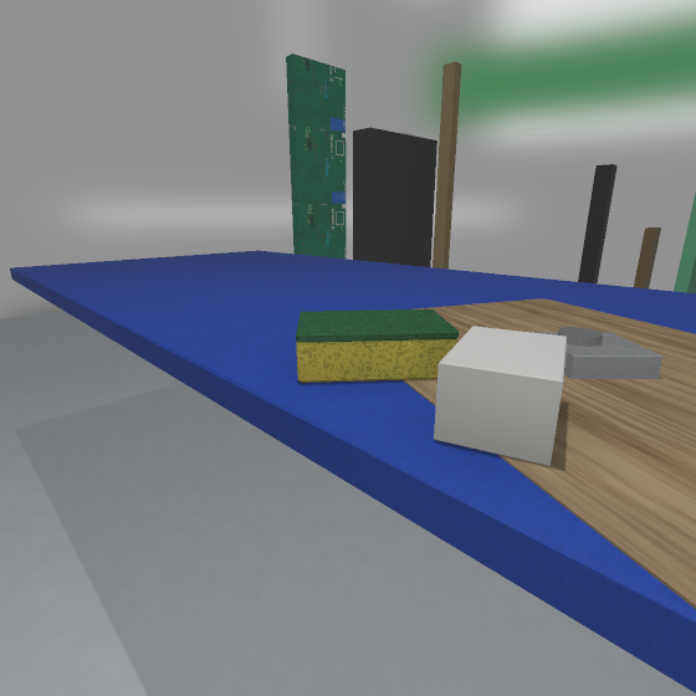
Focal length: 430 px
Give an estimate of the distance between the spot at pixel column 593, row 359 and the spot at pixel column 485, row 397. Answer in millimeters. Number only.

147

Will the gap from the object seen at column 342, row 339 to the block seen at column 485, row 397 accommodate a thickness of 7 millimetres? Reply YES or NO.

YES.

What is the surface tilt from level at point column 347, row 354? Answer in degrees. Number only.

90

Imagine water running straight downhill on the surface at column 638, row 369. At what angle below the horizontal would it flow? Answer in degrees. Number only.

90

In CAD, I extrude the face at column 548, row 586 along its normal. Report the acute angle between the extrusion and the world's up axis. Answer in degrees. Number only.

90

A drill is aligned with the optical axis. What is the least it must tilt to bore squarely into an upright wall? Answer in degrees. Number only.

17

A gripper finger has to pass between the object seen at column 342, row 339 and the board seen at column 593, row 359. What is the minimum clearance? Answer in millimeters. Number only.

83

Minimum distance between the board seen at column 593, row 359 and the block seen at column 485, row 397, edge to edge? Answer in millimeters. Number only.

50

